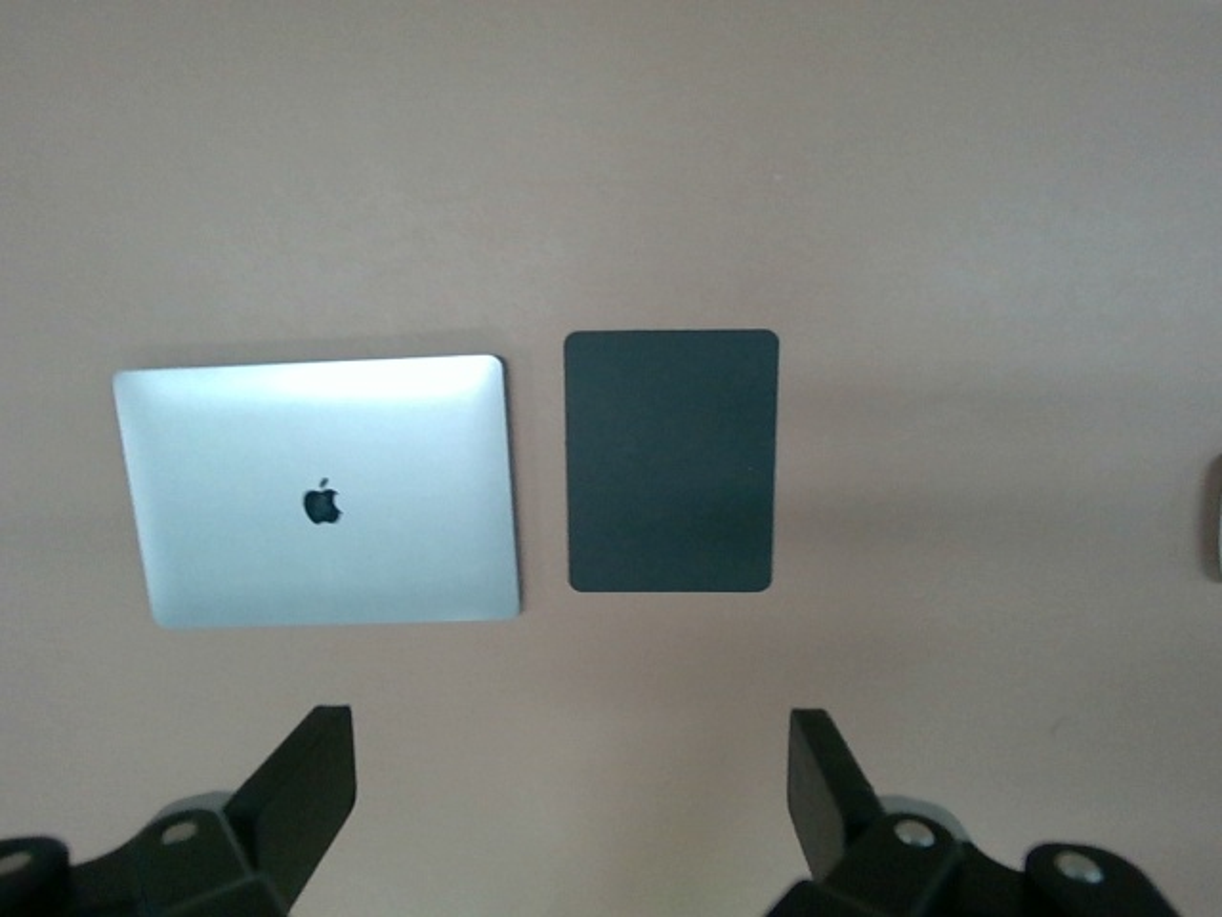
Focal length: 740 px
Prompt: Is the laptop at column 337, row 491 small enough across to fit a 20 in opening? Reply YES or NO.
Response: YES

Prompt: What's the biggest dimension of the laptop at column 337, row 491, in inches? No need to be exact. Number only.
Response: 12

